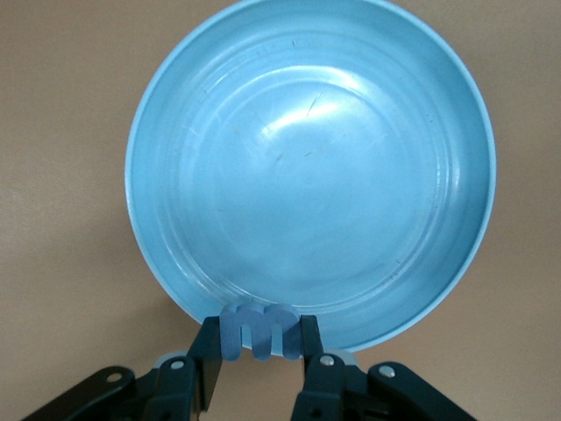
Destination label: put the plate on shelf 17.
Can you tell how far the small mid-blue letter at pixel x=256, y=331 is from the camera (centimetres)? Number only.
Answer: 15.3
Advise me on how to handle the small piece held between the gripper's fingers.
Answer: Hold it with a gentle, steady grip so it doesn't get squashed or slip out.
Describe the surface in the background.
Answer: It is a plain, tan-brown surface.
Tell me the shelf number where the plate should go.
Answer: The plate should go on shelf 17.
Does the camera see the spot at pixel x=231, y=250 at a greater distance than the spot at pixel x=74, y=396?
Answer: Yes.
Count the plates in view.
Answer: One plate
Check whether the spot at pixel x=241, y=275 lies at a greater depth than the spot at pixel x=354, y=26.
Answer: Yes.
